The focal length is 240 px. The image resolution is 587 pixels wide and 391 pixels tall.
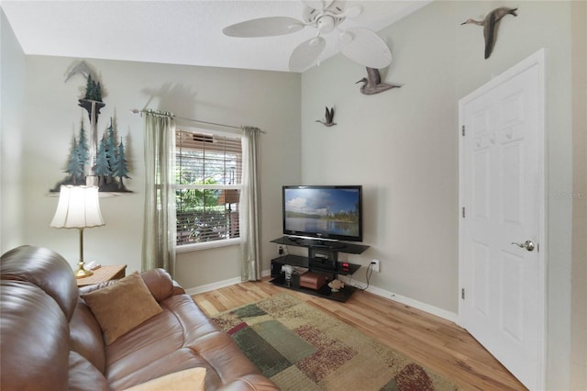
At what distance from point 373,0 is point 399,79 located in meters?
0.85

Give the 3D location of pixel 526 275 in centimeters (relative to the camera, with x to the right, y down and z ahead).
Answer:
(153, 53, 159)

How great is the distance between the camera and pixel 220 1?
6.26 ft

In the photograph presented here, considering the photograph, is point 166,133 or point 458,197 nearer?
point 458,197

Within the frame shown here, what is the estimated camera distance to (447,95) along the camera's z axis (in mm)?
2334

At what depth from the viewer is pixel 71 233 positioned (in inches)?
93.1

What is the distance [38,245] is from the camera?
2236mm

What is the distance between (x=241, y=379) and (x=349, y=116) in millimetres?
3055

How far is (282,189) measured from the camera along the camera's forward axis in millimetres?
3697

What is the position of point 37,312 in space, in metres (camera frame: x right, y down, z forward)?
(-0.88, 0.40, 0.83)

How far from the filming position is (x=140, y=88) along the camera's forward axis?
267 centimetres

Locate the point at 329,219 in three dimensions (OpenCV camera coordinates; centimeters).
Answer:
(46, 31, 309)

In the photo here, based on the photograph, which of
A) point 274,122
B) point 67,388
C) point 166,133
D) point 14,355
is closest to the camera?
point 14,355

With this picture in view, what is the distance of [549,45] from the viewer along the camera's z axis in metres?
1.46

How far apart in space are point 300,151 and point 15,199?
10.5 ft

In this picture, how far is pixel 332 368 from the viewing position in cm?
173

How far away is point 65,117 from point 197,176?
53.1 inches

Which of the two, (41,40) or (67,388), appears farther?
(41,40)

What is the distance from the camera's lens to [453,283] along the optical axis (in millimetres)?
2336

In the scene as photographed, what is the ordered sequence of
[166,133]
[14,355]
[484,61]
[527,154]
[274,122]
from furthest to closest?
[274,122] > [166,133] > [484,61] > [527,154] > [14,355]

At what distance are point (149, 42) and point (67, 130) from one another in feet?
3.85

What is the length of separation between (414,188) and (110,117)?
10.8 feet

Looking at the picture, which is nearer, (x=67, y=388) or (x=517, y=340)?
(x=67, y=388)
